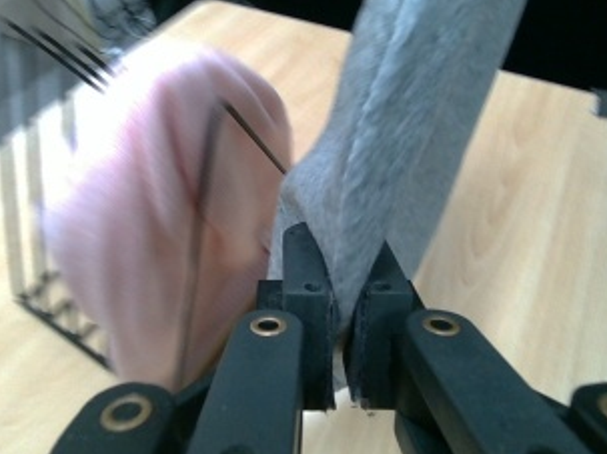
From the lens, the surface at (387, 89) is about 8.7 cm away.
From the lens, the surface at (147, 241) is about 18.5 cm away.
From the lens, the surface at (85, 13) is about 147.0 cm away.
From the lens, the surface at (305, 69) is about 51.2 cm away.
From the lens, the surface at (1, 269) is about 34.1 cm away.
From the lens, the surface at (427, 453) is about 6.7 cm away.
